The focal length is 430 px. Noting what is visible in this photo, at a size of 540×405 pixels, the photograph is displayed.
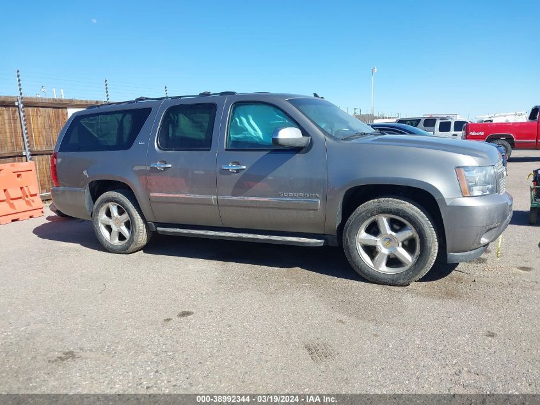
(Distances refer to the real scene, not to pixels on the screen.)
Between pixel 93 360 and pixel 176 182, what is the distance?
232 centimetres

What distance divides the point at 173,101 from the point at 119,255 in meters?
2.00

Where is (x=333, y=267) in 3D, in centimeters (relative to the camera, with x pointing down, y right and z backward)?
(69, 68, -455)

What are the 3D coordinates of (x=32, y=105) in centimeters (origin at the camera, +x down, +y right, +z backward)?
(-217, -535, -964)

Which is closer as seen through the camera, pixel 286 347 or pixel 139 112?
pixel 286 347

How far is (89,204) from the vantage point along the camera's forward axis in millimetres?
5557

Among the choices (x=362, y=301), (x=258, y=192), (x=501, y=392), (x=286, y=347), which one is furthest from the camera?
(x=258, y=192)

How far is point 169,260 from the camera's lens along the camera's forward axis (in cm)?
500

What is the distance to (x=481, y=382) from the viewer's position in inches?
97.9

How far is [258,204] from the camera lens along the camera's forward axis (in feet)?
14.4

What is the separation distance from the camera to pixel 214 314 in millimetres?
3502

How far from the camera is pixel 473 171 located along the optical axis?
3.70 meters

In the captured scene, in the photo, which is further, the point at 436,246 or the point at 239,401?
the point at 436,246

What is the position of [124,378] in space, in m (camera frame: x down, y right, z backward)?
(1.09, -0.90, -2.64)

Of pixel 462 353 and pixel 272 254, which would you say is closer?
pixel 462 353

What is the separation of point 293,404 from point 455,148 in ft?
8.69

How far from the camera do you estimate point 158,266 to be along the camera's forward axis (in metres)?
4.80

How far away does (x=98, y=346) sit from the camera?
304cm

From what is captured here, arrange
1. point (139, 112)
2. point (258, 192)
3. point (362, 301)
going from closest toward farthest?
point (362, 301) → point (258, 192) → point (139, 112)

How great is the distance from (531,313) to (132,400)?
297 cm

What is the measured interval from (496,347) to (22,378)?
10.1ft

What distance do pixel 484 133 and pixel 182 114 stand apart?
16210mm

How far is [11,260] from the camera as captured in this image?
5.31 meters
